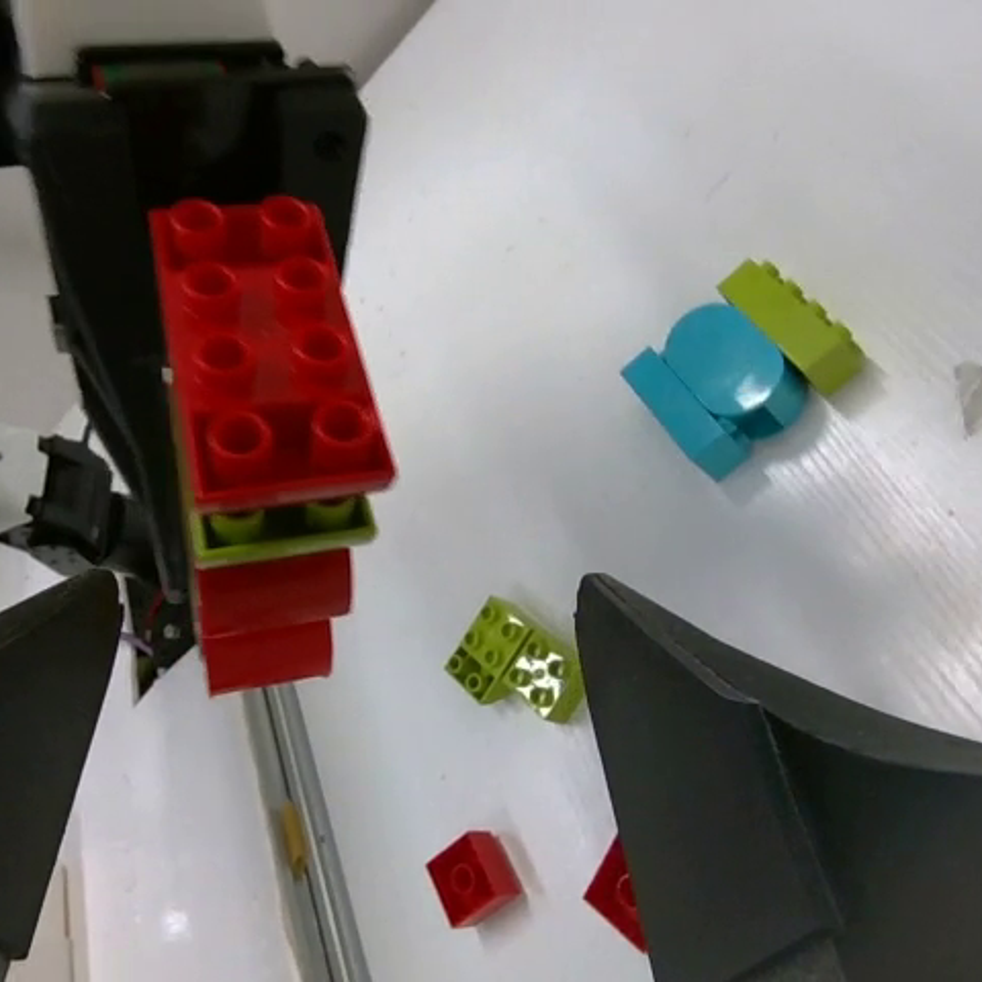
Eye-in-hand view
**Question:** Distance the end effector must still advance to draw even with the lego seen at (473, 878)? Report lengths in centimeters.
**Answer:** 2cm

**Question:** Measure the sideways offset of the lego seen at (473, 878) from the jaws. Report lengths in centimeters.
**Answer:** 5cm to the right

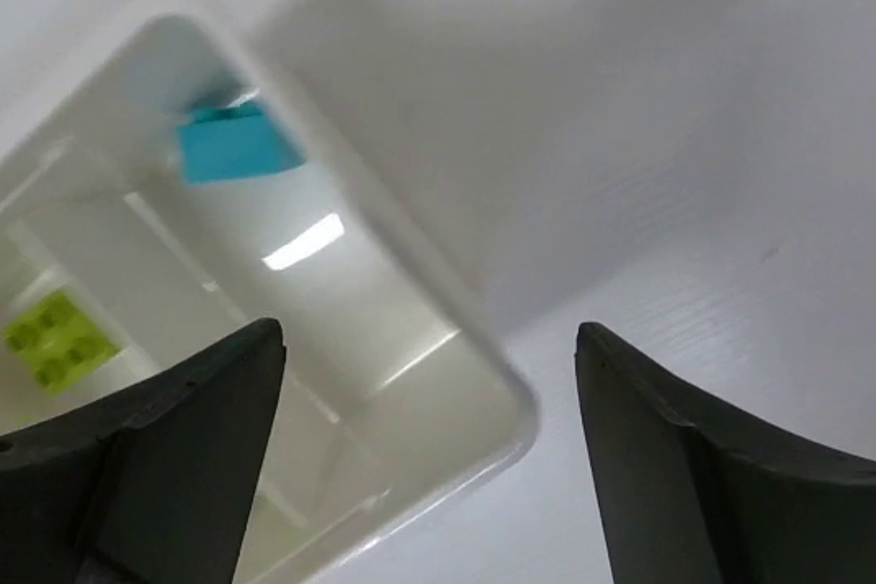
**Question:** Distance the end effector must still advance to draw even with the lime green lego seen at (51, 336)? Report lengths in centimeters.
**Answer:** 5cm

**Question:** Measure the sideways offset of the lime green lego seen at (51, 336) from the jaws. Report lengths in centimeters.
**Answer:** 14cm to the left

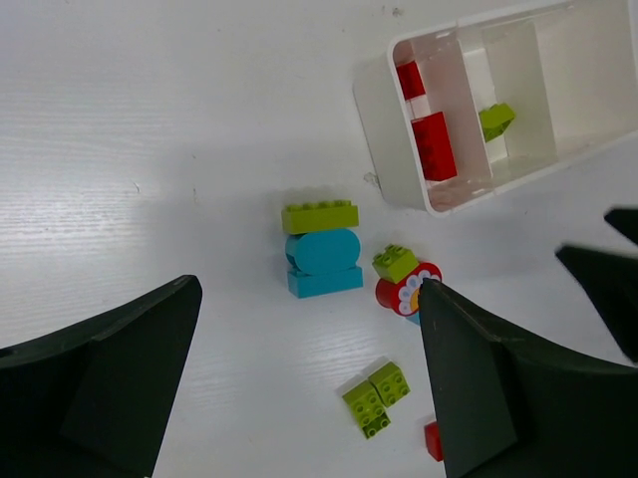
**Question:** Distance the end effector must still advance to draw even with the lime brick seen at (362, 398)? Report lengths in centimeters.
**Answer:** 5cm

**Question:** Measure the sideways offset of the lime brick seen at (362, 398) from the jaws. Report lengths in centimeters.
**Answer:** 5cm to the right

